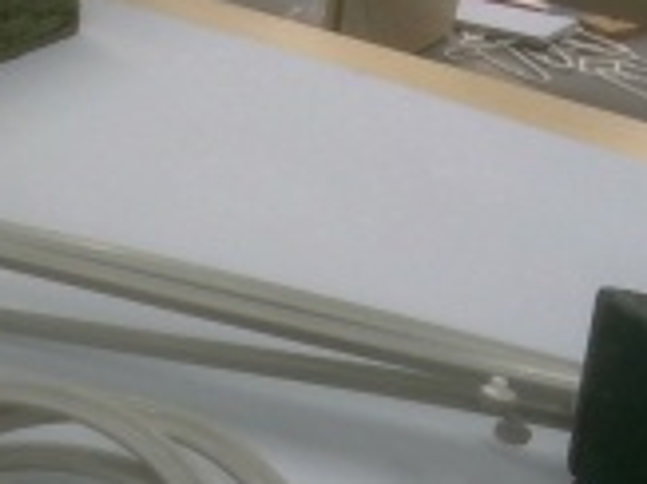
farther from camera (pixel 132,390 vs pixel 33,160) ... pixel 33,160
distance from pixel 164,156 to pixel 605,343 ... 329 mm
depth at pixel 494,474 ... 271 mm
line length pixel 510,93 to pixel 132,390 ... 339 mm
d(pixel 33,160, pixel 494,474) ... 250 mm
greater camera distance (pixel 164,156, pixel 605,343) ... pixel 164,156
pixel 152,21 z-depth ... 553 mm
